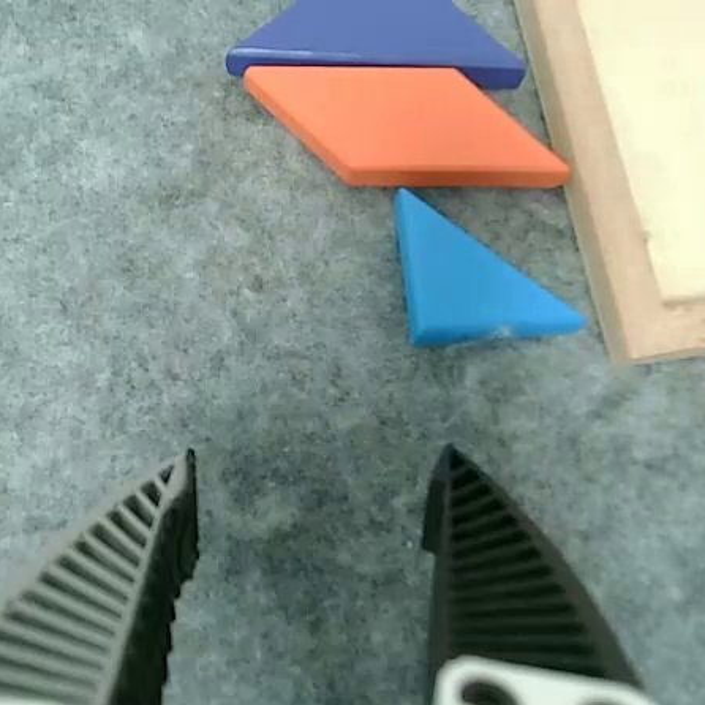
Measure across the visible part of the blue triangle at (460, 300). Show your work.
True span ≈ 2.4 cm
Endpoints: (428, 346), (494, 253)
Apparent span = √((494 - 428)² + (346 - 253)²) = 114 px
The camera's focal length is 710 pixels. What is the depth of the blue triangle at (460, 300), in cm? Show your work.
Distance from the camera = focal length × true span / apparent span = 710 × 2.4 / 114 = 14.9 cm
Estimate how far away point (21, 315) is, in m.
0.158
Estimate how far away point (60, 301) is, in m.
0.158
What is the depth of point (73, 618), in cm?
9.0
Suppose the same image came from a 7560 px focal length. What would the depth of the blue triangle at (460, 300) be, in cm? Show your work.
Distance from the camera = focal length × true span / apparent span = 7560 × 2.4 / 114 = 159.2 cm
